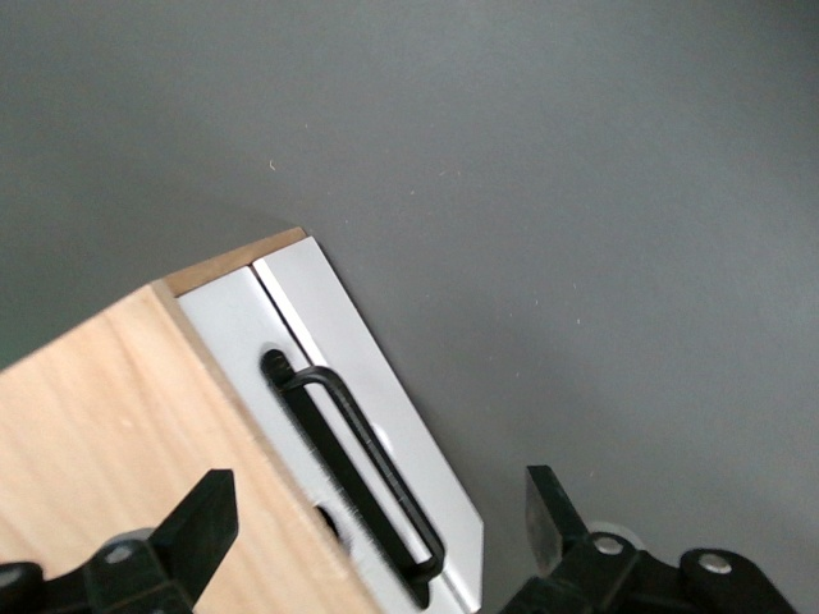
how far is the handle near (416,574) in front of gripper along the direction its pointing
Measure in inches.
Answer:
6.1 in.
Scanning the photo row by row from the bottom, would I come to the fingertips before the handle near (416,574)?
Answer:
No.
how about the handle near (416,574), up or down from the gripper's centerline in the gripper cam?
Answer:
Down.
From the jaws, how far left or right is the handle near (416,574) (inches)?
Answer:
Right: 0.5 in.
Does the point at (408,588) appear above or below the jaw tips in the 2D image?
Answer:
Below.
